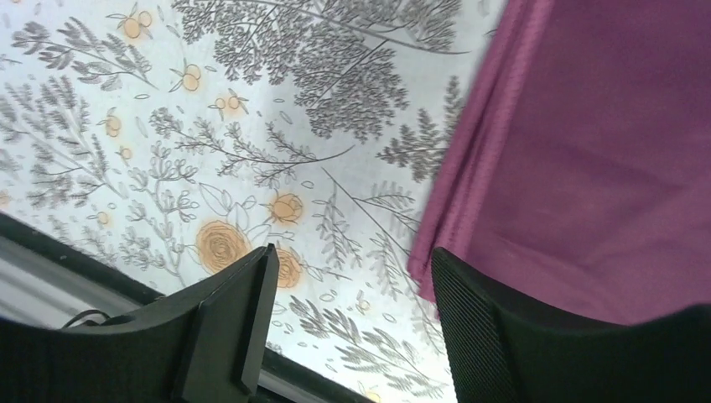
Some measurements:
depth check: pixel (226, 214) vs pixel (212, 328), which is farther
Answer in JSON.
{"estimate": "pixel (226, 214)"}
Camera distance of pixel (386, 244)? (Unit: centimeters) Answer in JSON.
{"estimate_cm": 20.2}
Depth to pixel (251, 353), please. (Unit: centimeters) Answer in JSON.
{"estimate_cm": 11.5}
